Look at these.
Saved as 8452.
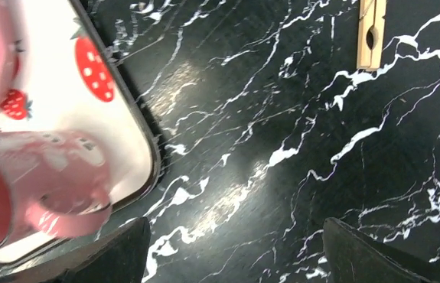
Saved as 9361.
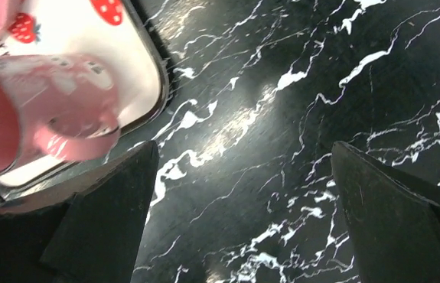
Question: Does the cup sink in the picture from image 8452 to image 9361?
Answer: no

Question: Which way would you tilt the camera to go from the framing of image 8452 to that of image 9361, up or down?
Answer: down

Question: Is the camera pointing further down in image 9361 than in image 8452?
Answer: yes

